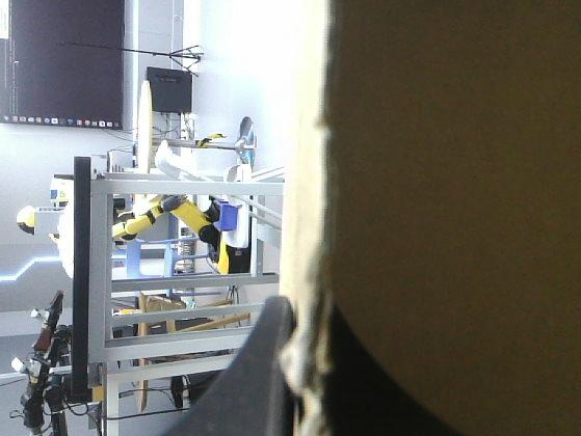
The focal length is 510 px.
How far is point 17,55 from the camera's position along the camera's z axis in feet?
16.349

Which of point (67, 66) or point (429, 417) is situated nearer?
point (429, 417)

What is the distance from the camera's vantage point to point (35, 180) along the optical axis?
200.51 inches

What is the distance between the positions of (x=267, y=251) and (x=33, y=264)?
9.911 feet

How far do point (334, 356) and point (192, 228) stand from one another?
385.9 centimetres

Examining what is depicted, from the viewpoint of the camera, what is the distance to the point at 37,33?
16.479 feet

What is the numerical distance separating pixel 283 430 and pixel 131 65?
5758mm

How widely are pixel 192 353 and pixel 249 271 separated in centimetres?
142.9

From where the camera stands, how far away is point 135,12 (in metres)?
5.287

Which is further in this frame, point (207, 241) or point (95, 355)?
point (207, 241)

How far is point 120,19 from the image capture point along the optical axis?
207.01 inches

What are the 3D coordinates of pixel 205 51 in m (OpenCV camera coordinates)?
(-0.819, -1.608, 4.907)

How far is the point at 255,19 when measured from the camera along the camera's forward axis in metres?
3.524

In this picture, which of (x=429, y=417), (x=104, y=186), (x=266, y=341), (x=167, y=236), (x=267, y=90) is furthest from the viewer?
(x=167, y=236)

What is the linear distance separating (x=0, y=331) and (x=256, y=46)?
11.587ft

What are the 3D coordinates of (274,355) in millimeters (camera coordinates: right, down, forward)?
(-3, 24, 89)

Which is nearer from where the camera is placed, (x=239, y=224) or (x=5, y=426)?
(x=239, y=224)

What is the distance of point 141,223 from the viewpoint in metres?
3.508

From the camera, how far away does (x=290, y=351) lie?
0.299 feet

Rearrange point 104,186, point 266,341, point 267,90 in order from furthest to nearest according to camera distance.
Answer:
point 267,90, point 104,186, point 266,341

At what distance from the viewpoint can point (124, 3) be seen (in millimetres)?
5254

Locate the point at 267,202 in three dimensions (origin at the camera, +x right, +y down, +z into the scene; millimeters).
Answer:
(-117, -78, 2628)

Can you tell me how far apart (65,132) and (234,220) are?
3355 mm
